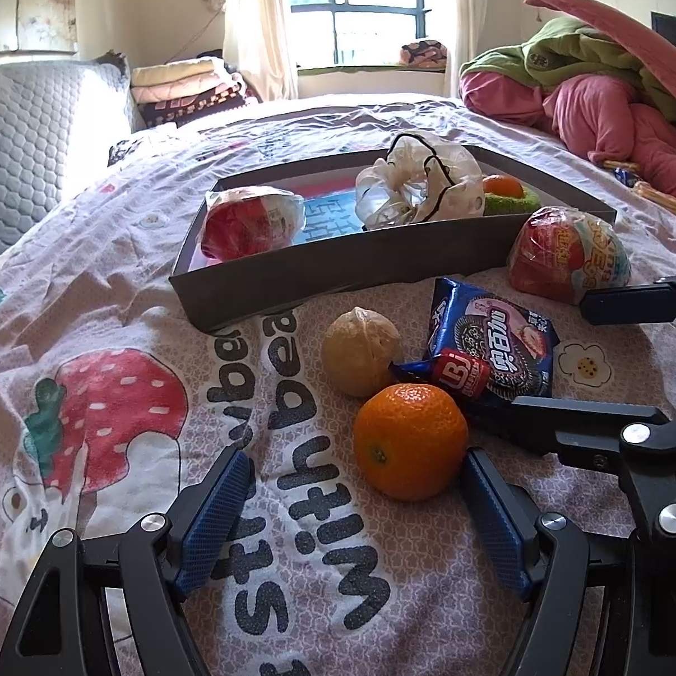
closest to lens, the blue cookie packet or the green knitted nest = blue cookie packet
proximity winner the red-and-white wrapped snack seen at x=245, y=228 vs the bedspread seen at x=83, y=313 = red-and-white wrapped snack
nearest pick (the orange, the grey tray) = orange
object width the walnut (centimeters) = 3
